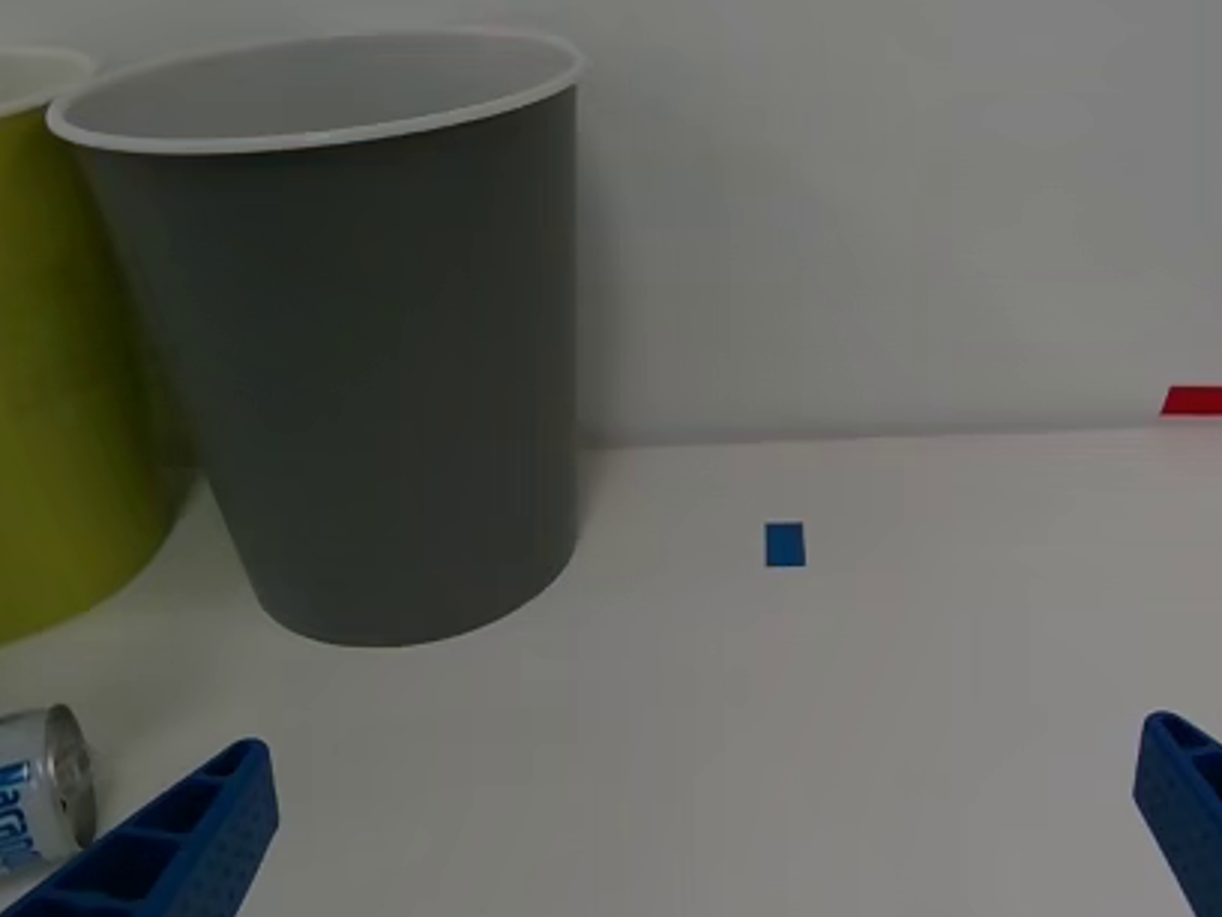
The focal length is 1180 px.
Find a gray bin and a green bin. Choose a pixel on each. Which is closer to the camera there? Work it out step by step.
Gray bin: at (372, 328), depth ≈ 43.3 cm
Green bin: at (55, 361), depth ≈ 52.4 cm
Compare the depths: 43.3 < 52.4
Closer to the camera: gray bin
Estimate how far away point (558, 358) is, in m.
0.491
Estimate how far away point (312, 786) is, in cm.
45.0
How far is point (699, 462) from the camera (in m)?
0.639
